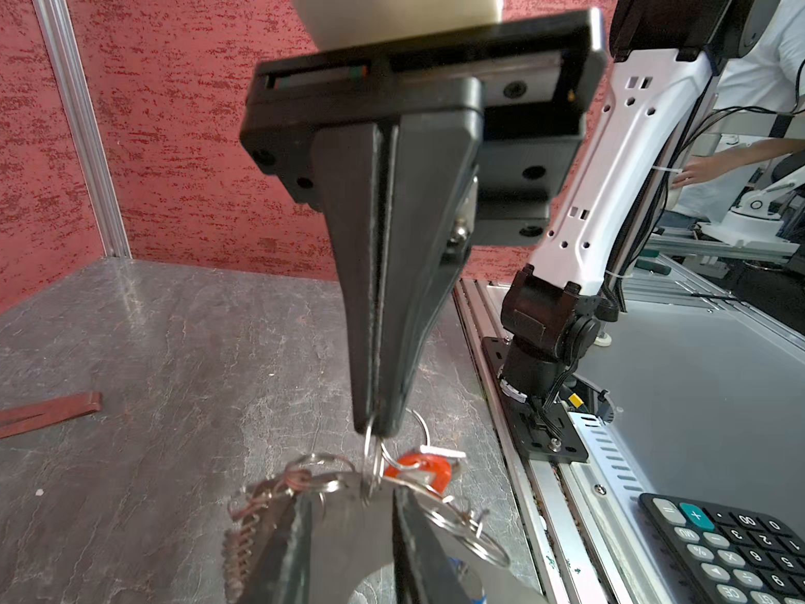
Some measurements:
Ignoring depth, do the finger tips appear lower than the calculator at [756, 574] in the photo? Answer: No.
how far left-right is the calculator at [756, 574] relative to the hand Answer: Right: 30.4 cm.
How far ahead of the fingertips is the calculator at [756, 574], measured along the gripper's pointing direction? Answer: Approx. 8.4 cm.
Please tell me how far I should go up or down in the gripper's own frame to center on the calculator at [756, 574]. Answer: Down: 19.6 cm.
